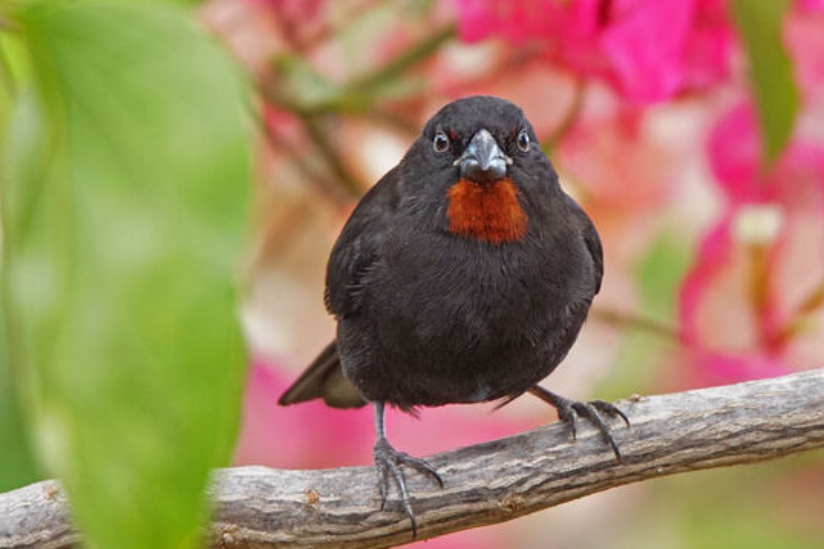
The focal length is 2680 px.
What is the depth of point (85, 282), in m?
0.412
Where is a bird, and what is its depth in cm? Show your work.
Position in the image: (460, 284)
Edge pixels: (382, 505), (523, 112)
Apparent size = √((523 − 382)² + (505 − 112)²) = 418 px
Actual size ≈ 9.3 cm
Depth = focal length × actual size ÷ apparent size = 2680 × 9.3 ÷ 418 = 59.6 cm
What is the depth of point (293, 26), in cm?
60.6
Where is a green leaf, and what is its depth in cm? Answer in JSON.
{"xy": [129, 281], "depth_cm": 41.2}
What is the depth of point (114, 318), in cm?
41.0
